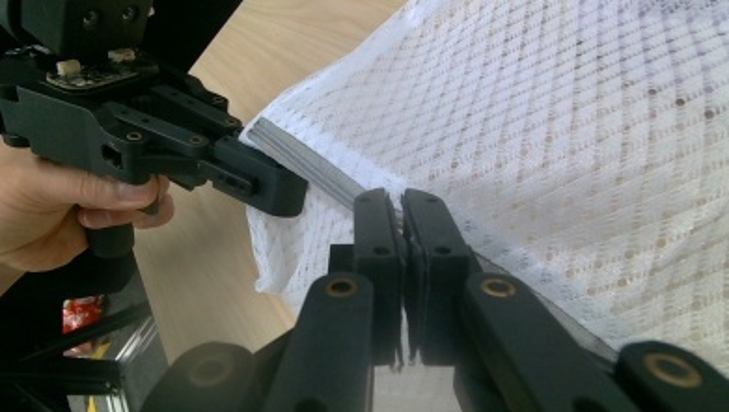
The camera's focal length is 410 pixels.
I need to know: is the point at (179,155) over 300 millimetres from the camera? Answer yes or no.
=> no
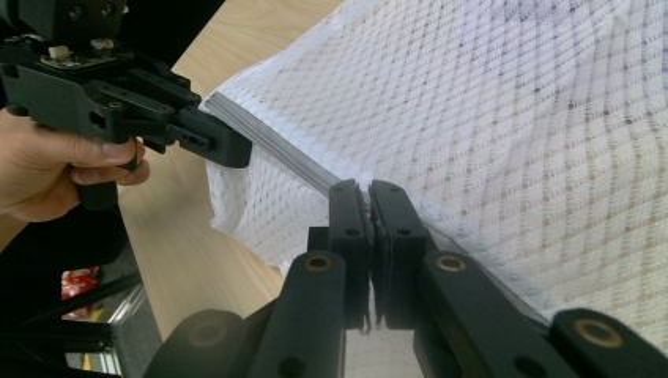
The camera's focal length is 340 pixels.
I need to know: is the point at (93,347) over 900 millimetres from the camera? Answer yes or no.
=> yes
